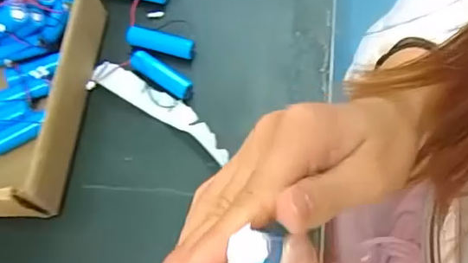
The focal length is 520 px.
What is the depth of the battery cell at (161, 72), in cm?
37.3
